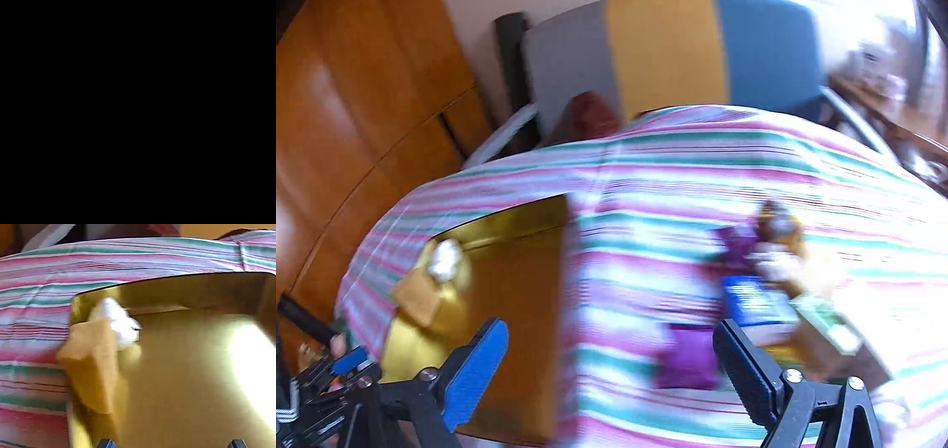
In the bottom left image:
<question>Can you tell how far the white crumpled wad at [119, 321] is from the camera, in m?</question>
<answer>Estimated at 0.276m.</answer>
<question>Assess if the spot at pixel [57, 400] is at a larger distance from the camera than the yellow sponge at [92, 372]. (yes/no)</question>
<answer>Yes.</answer>
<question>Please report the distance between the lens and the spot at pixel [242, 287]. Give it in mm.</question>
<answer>Around 336mm.</answer>
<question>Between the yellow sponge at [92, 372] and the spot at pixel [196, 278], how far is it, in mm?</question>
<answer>About 194mm, straight-line.</answer>
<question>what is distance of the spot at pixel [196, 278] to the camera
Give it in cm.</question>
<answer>32.3cm, roughly.</answer>
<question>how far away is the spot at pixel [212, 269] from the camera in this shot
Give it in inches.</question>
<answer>Depth: 17.1in.</answer>
